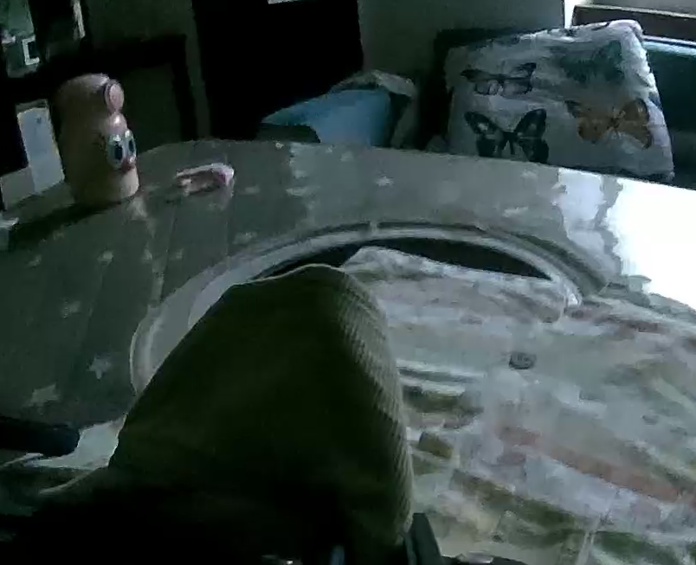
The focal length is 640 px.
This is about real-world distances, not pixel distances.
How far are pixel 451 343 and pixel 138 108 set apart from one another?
3.092 meters

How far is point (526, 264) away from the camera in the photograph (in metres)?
0.462

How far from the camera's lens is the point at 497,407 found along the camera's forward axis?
0.997ft

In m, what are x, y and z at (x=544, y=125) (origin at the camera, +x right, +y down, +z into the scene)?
(0.517, -0.429, 1.635)

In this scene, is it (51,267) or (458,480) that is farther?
(51,267)

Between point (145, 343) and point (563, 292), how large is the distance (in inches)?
11.02

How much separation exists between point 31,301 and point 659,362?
47.7cm

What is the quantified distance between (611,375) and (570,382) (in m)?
0.024

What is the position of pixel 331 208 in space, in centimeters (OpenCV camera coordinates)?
(-1.6, -6.9, 60.5)

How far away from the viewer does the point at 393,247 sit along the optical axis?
0.518 metres

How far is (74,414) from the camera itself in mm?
348

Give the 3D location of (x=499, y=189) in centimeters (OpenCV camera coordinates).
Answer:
(14.7, -9.3, 62.0)

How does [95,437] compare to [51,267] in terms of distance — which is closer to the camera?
[95,437]

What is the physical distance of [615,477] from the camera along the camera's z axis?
9.94 inches

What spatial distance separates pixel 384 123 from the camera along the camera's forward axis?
6.136ft

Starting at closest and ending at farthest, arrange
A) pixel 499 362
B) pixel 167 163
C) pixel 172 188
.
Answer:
pixel 499 362
pixel 172 188
pixel 167 163

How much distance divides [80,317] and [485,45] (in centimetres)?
168.2

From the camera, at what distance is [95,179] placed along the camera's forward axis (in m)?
0.704

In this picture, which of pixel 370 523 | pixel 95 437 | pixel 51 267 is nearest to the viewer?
pixel 370 523

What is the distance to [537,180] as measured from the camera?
2.089 ft

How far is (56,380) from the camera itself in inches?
15.09

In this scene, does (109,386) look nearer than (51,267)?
Yes

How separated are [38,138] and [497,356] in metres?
4.851
